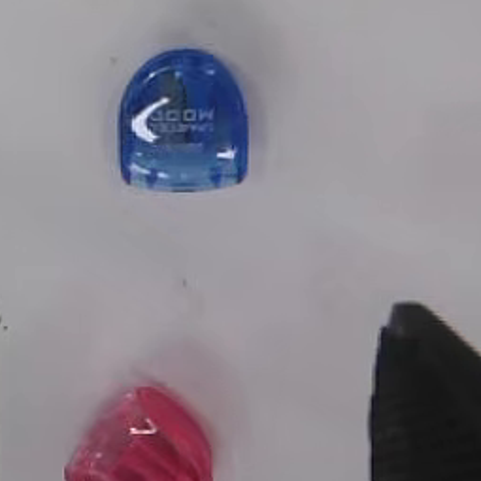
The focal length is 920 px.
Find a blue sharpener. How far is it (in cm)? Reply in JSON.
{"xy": [183, 121], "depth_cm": 25.4}
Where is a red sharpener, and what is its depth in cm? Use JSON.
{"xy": [144, 461], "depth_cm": 26.9}
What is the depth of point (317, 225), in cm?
27.7
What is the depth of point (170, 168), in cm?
25.8
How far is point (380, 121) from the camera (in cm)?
27.2
